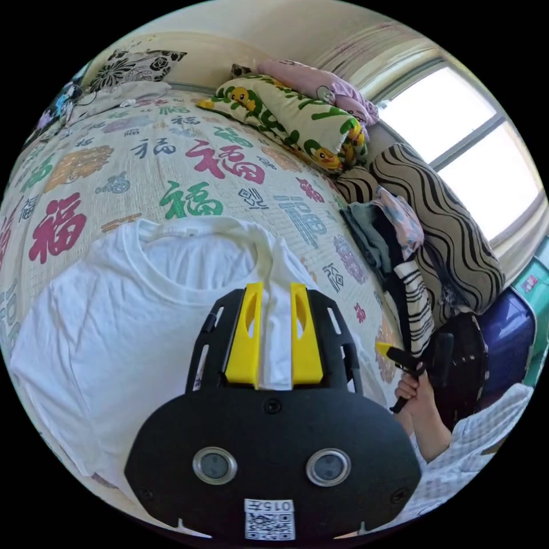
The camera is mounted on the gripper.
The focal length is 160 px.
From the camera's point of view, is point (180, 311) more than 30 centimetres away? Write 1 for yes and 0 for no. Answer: 0
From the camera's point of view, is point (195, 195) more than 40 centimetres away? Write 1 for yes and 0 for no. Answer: 0
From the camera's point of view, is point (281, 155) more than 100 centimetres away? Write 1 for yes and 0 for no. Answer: 0
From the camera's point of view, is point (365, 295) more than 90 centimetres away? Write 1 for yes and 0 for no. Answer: 0
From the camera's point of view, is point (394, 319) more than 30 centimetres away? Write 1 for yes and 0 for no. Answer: 1
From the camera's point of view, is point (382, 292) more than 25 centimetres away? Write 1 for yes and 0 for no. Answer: 1
